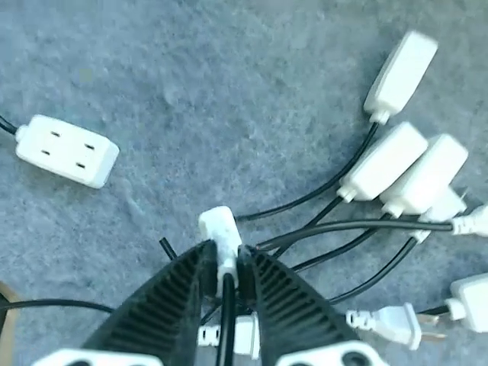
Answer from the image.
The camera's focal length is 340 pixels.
Query: Check the length of the white outlet socket.
Result: Around 60mm, longest side.
Query: In terms of depth, which comes first from the camera: the small white plug @ (216, 226) or the white outlet socket?
Result: The small white plug is in front.
Query: will need to grip the white outlet socket, how wide is it
Result: Close to 30mm.
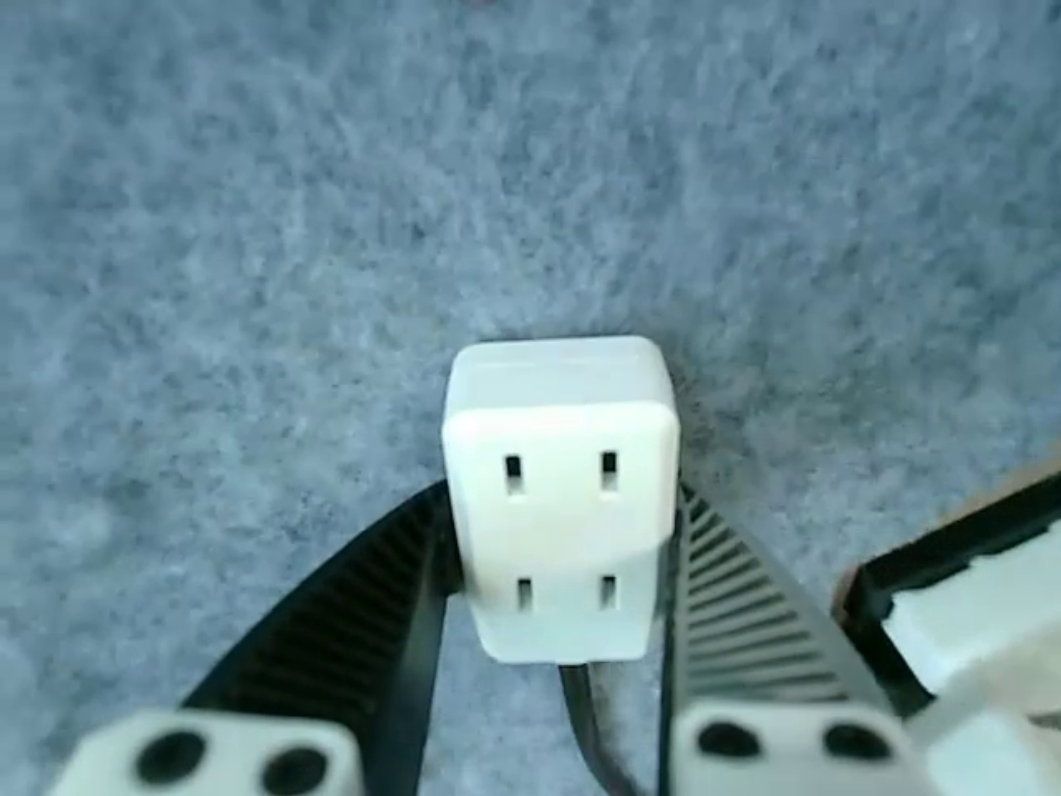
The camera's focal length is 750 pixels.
Query: will need to grip the white plastic outlet socket block, how wide is it
Result: Close to 31mm.
